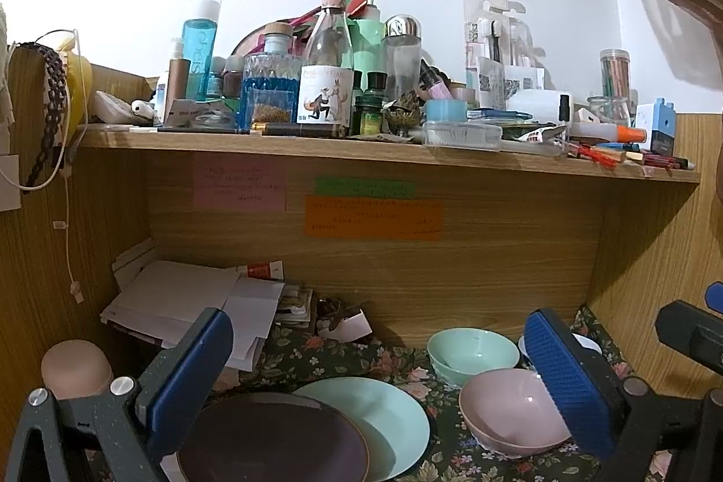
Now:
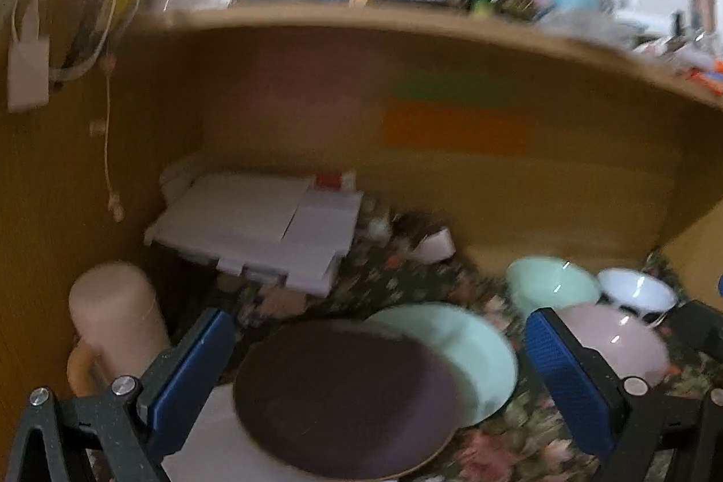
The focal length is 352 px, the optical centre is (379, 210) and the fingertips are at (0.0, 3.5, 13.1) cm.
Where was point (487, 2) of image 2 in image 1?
[375, 114]
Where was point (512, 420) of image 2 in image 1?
[425, 476]
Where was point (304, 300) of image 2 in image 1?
[237, 375]
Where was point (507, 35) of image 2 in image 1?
[386, 150]
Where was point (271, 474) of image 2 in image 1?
out of view
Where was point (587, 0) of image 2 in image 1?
[459, 108]
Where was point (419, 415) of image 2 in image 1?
[335, 471]
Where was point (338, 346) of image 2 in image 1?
[266, 413]
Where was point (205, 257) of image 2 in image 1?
[151, 336]
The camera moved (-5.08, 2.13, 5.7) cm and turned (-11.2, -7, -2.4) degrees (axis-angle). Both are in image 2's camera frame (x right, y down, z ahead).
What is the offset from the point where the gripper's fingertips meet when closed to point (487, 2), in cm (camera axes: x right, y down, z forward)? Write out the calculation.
Match in image 1: (375, 114)
Lens distortion: too large to triangulate
Depth ≈ 24.8 cm
Right of the camera ≈ 9.0 cm
Down from the camera ≈ -17.5 cm
Offset = (right, down, depth) − fingertips = (9.0, -17.5, 24.8) − (0.0, 3.5, 13.1) = (9.0, -21.0, 11.7) cm
Is that point where the fingertips would close? no
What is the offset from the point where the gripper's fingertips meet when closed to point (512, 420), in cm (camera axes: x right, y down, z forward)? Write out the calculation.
Match in image 1: (425, 476)
Lens distortion: too large to triangulate
Depth ≈ 27.8 cm
Right of the camera ≈ 12.9 cm
Down from the camera ≈ 20.2 cm
Offset = (right, down, depth) − fingertips = (12.9, 20.2, 27.8) − (0.0, 3.5, 13.1) = (12.9, 16.7, 14.7) cm
Is that point where the fingertips would close? no
